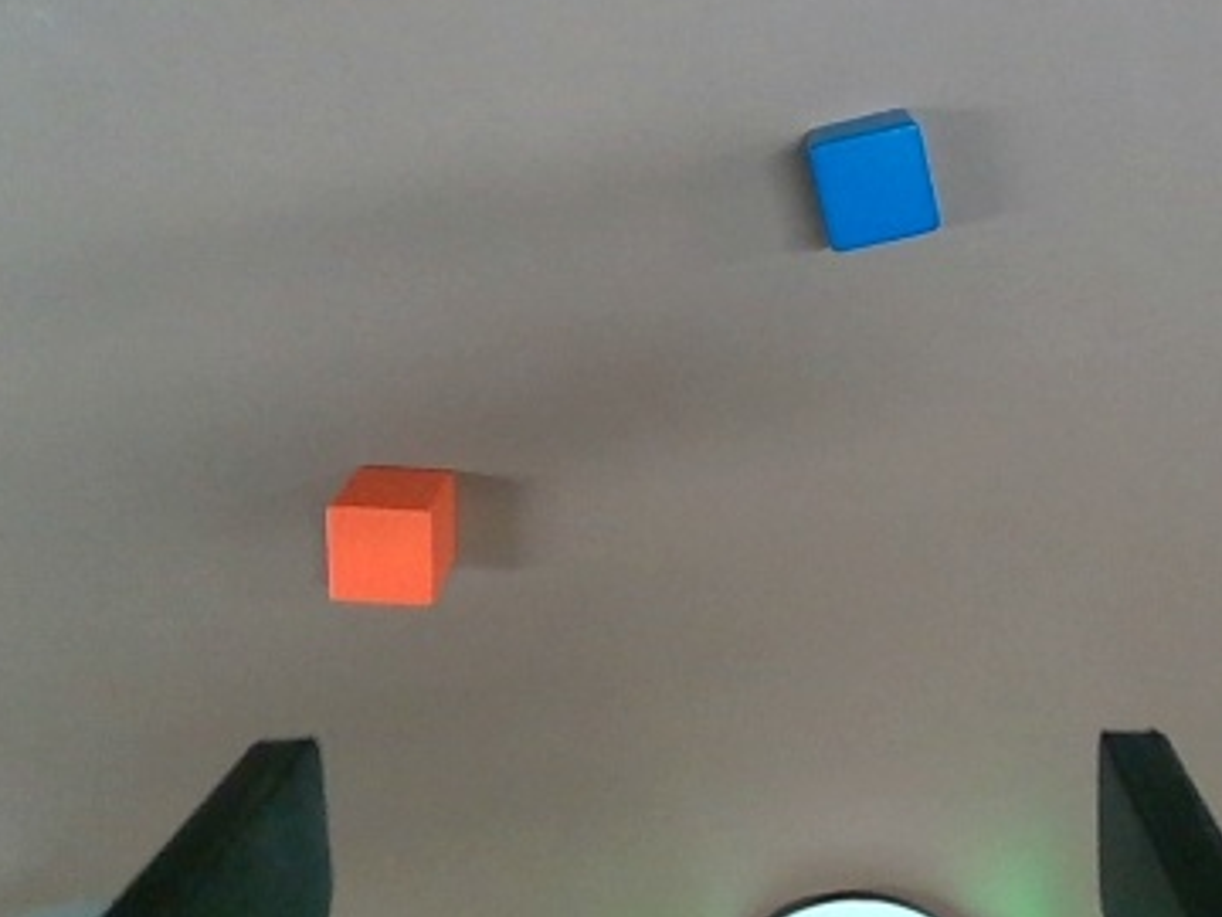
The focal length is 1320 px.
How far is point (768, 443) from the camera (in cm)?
66.0
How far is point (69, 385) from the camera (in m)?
0.647
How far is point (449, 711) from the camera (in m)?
0.697
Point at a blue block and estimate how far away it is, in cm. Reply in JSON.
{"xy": [870, 161], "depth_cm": 57.3}
